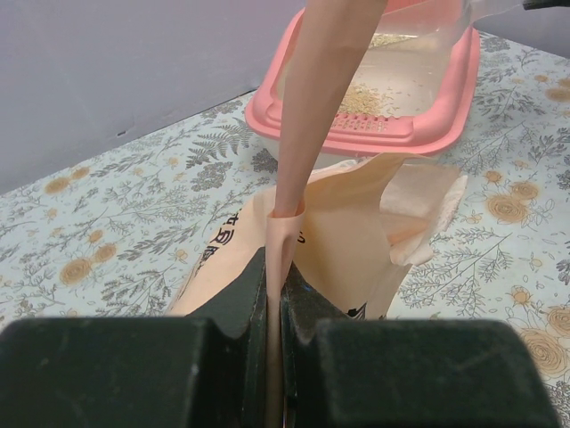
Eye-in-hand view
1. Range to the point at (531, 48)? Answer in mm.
Approximately 646 mm
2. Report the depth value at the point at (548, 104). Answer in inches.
Approximately 20.8 in
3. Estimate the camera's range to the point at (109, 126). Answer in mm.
Approximately 621 mm
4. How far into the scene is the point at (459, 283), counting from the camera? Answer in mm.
Approximately 358 mm
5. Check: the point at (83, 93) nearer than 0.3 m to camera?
No
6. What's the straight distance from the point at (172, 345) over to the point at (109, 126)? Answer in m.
Approximately 0.678 m
